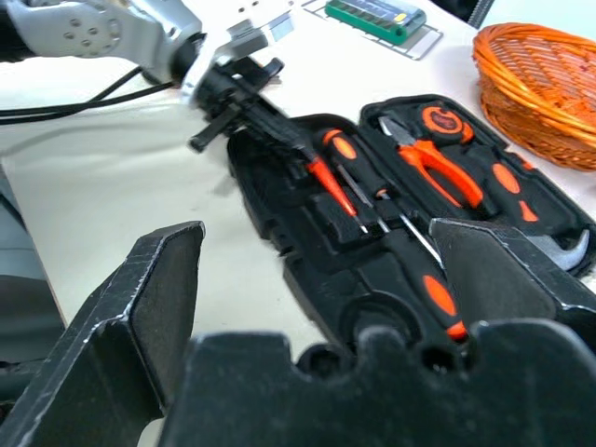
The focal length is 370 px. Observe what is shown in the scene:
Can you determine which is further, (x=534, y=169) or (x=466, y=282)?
(x=534, y=169)

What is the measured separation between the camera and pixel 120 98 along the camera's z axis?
14.00 inches

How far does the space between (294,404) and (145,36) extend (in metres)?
0.30

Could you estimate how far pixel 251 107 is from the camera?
301mm

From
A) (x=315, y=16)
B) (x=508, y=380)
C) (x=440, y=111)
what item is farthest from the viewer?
(x=315, y=16)

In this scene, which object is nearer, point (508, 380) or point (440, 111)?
point (508, 380)

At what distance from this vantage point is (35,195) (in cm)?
28.1

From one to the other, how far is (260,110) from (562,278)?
0.28 m

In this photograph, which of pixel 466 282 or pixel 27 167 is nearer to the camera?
pixel 466 282

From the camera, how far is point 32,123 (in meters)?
0.33

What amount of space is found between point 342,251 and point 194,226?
0.19 metres

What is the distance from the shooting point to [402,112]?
1.301 feet

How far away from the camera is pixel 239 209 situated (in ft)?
1.01

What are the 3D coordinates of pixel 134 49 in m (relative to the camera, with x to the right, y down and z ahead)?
(-0.123, -0.132, 0.281)

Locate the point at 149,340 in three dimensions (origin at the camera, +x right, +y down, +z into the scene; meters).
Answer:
(-0.024, 0.020, 0.062)

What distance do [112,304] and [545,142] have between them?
0.46 meters

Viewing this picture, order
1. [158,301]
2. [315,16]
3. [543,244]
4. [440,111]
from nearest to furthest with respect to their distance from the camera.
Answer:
1. [158,301]
2. [543,244]
3. [440,111]
4. [315,16]

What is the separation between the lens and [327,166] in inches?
12.90

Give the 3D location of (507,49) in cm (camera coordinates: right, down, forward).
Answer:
(29.7, -23.8, 50.5)

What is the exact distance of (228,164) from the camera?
13.28 inches

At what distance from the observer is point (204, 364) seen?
0.05 metres

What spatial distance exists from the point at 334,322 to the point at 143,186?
0.19 meters

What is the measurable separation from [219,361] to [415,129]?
367mm
